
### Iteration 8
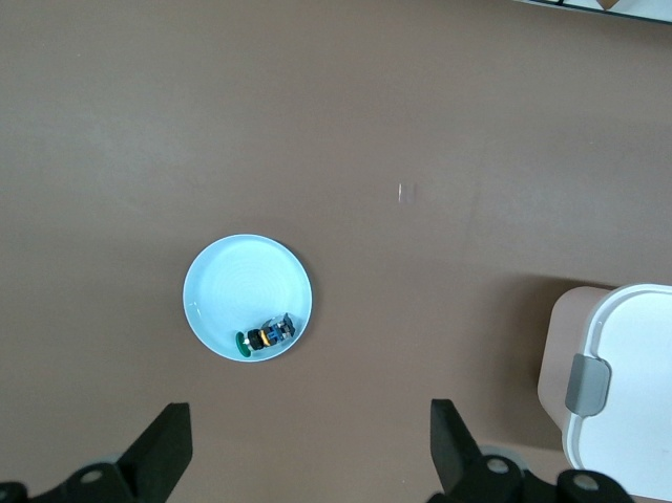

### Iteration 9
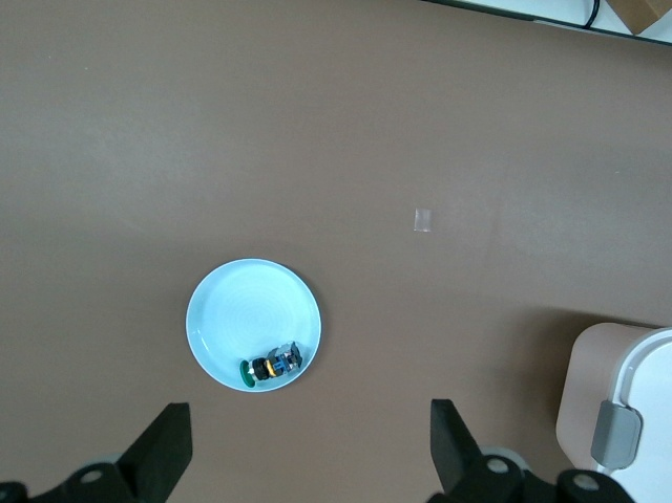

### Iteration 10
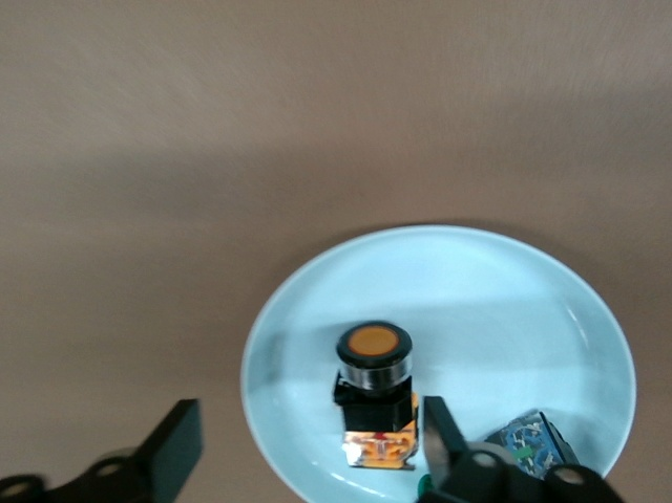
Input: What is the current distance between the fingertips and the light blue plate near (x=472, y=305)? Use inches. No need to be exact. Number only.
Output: 3
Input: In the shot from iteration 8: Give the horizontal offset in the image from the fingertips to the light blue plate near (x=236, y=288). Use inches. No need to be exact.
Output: 5 left
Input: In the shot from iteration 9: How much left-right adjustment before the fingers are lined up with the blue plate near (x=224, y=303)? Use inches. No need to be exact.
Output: 6 left
